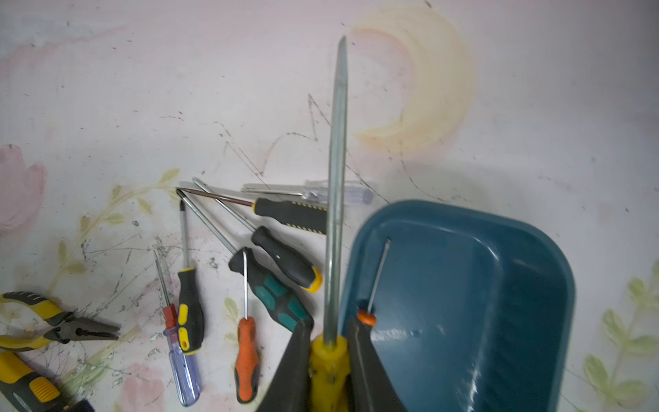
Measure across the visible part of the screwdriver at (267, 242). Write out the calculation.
Actual size ≈ 15.2 cm
Edges: (215, 198), (319, 286)
Size in the image = sqrt((319 - 215)^2 + (286 - 198)^2) = 136 px
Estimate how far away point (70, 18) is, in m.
0.303
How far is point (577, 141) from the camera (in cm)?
23.2
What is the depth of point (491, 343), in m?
0.227
